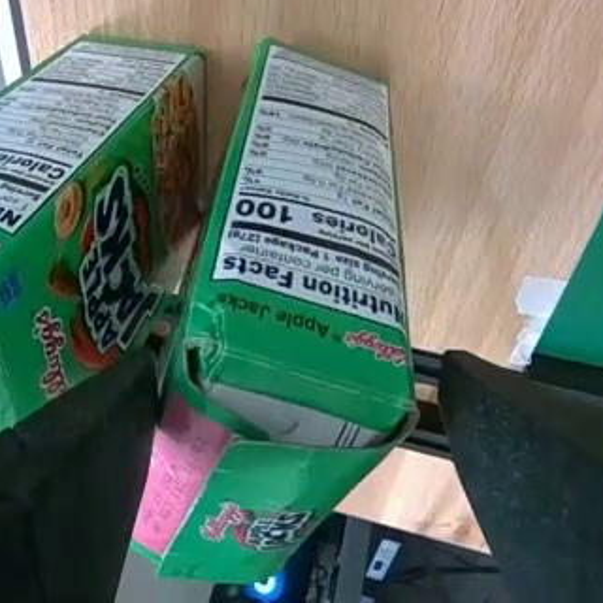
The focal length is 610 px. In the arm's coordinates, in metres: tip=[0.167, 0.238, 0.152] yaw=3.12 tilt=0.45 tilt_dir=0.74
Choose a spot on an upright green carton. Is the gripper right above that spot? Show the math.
Upright green carton: pixel (308, 264)
Going straight down, the gripper lands at: (301, 376)
Error right in the picture ≈ -0.002 m
Error up in the picture ≈ 0.018 m
Picture right, in the arm's axes = (cos(yaw), sin(yaw)) = (cos(3.12), sin(3.12)) = (-1.000, 0.022)
Picture up, in the arm's axes = (-sin(yaw), cos(yaw)) = (-0.022, -1.000)
Move = error right × picture right + error up × picture up = -0.002 × (-1.000, 0.022) + 0.018 × (-0.022, -1.000) = (0.002, -0.018) m
Target = tip + move = (0.167, 0.238) + (0.002, -0.018) = (0.169, 0.220) m
Length of the move = √(0.002² + (-0.018)²) = 0.018 m
Lined up (within 0.02 m)? 0.018 < 0.02, so yes
